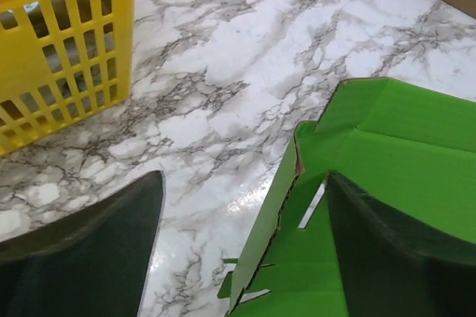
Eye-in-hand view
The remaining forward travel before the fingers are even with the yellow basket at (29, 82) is thirteen centimetres.
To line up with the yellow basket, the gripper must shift left.
